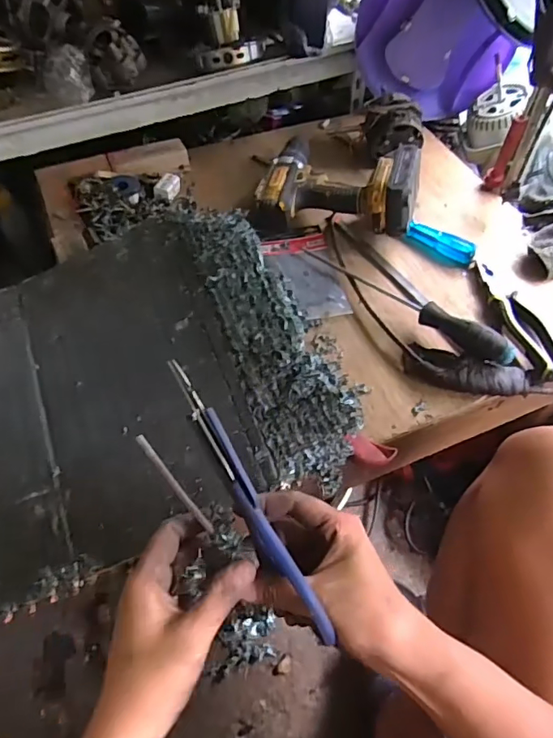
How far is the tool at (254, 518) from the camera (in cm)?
31.2
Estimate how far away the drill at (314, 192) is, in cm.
70.6
